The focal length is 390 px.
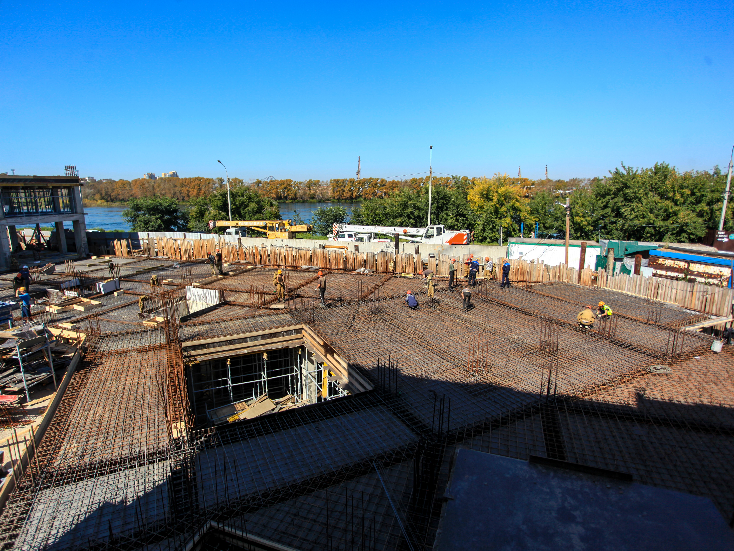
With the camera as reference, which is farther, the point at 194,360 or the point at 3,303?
the point at 3,303

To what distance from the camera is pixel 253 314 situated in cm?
1263

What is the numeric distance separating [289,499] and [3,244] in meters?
26.2

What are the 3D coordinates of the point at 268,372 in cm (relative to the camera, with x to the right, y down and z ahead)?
(-332, 326, 1304)

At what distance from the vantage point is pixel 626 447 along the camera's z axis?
595 centimetres

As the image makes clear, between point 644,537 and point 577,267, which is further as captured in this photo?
point 577,267

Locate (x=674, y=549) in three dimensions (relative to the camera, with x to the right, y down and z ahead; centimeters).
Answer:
(187, 167, 247)

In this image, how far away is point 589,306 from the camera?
36.8 ft

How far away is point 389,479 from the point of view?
208 inches

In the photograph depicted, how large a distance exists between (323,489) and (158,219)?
3514 cm

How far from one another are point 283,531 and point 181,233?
28.4 m

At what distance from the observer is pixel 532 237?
1381 inches

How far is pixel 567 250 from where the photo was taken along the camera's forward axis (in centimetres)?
1909

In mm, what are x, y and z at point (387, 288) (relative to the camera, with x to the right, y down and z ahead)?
(818, 543, 16036)

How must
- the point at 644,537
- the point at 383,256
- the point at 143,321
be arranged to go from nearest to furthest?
the point at 644,537, the point at 143,321, the point at 383,256

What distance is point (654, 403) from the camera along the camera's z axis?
7232mm

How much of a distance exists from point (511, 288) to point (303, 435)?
12073 mm

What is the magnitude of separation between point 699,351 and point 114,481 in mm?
12191

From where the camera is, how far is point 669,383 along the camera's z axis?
26.5ft

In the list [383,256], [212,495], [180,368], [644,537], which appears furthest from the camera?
[383,256]

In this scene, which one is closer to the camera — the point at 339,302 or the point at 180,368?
the point at 180,368

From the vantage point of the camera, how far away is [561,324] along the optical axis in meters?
11.7

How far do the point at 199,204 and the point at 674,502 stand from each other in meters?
42.8
